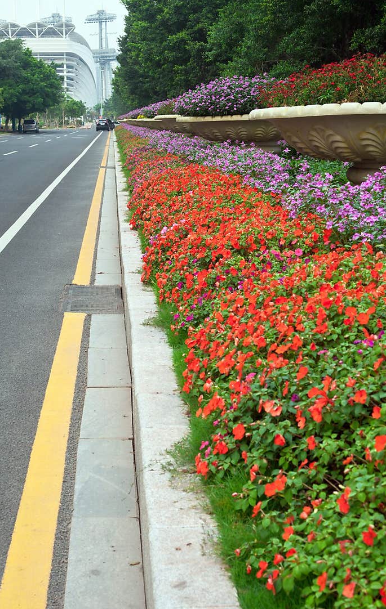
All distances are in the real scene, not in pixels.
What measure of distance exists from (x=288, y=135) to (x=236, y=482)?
4724mm

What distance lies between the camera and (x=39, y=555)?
9.30ft

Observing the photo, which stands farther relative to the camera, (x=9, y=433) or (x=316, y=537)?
(x=9, y=433)

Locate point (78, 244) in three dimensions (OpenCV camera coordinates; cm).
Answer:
(-146, -76, 968)

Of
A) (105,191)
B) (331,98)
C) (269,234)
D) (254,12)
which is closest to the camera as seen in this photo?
(269,234)

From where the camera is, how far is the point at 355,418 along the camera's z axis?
267 cm

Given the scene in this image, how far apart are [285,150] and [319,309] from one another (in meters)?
8.27

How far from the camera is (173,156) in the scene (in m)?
14.1

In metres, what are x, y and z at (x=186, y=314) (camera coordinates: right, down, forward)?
(-0.04, 0.06, 4.53)

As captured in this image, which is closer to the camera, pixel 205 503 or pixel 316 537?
pixel 316 537

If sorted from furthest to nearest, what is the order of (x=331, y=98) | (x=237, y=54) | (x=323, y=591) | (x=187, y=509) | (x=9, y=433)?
1. (x=237, y=54)
2. (x=331, y=98)
3. (x=9, y=433)
4. (x=187, y=509)
5. (x=323, y=591)

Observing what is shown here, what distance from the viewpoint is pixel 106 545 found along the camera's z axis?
290 centimetres

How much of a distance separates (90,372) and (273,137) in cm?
691

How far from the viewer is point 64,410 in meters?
4.24

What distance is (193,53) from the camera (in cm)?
3538

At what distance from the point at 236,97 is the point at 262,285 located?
960 centimetres

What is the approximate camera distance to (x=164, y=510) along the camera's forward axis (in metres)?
2.71

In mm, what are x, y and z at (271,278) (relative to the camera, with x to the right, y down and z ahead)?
(416, -136, 4053)

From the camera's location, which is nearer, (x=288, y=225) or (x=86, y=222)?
(x=288, y=225)

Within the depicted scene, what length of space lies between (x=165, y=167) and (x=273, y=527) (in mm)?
10015

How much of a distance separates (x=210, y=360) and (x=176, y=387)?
0.38 metres

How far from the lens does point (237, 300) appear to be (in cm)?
381

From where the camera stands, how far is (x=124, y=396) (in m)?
4.48
